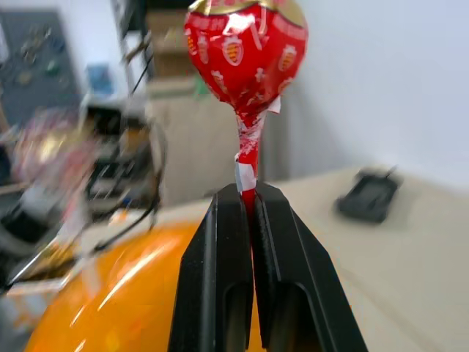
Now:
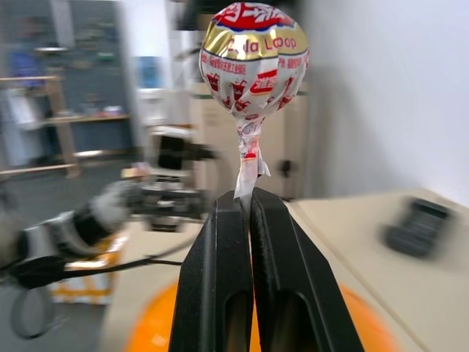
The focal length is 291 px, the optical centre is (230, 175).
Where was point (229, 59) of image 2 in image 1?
moved
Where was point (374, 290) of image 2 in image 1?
hidden
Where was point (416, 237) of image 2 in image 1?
[366, 205]
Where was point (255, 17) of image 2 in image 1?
out of view
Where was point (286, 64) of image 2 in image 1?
moved
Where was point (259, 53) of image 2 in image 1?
moved
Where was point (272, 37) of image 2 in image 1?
moved
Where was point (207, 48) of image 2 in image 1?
moved
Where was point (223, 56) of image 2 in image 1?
moved
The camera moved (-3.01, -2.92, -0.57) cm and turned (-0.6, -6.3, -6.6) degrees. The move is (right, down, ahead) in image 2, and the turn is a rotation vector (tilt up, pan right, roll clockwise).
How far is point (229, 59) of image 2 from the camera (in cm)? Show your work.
In image 1: it moved, so can't triangulate
Depth ≈ 9.3 cm
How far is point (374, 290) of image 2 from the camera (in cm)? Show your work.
In image 1: hidden, so can't triangulate
Depth ≈ 42.7 cm
